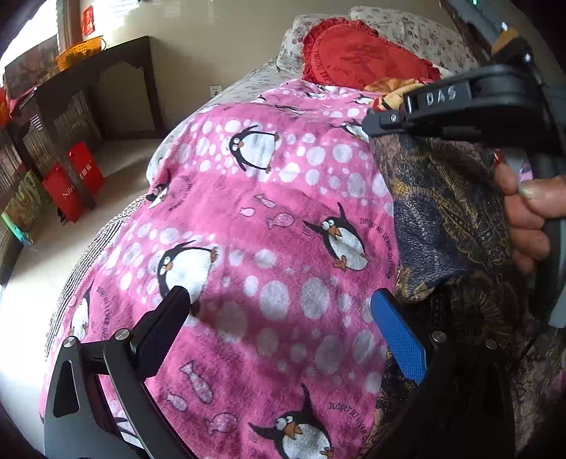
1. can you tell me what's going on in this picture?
a hand-held gripper with black and blue fingers is in front of a bed with a pink penguin blanket, a dark patterned cloth and a red cushion on it.
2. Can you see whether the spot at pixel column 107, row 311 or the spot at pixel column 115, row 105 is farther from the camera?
the spot at pixel column 115, row 105
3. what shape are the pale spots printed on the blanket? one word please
round
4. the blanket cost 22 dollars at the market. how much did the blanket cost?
it cost 22 dollars.
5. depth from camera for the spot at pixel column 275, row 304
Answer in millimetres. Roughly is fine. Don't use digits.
one hundred nineteen millimetres
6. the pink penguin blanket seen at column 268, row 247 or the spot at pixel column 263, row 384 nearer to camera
the spot at pixel column 263, row 384
